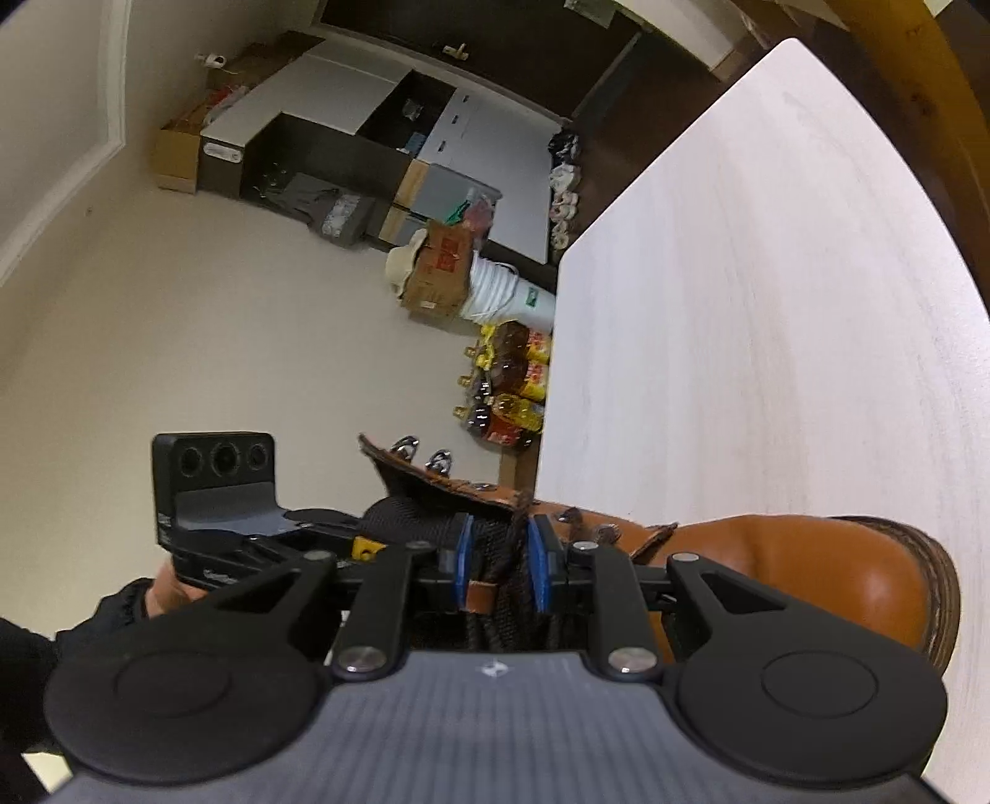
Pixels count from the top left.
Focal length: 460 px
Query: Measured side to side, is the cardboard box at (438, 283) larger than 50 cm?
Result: Nope.
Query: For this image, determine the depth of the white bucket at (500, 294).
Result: 214.6 cm.
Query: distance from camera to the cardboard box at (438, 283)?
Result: 204.1 cm.
